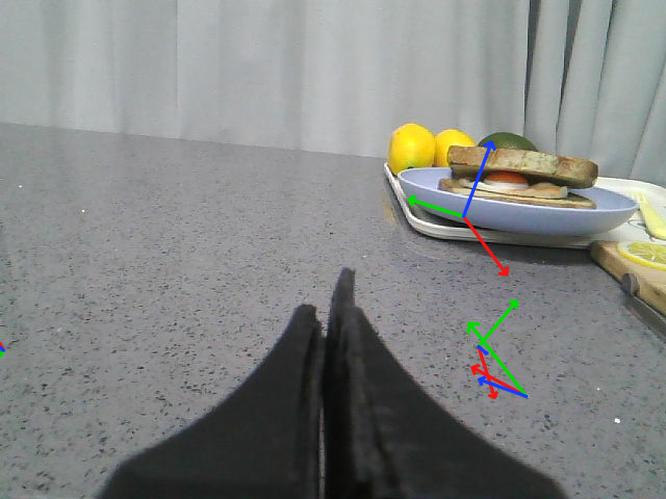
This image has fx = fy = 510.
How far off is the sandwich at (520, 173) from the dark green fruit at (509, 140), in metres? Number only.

0.182

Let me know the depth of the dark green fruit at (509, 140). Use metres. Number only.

0.660

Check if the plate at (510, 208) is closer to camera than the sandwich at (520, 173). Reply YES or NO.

YES.

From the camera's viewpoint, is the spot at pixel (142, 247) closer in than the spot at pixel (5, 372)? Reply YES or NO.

NO.

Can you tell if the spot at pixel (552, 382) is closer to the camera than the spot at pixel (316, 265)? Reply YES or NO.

YES.

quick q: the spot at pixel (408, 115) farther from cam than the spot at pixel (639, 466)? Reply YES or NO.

YES.

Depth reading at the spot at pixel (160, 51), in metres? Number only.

0.731

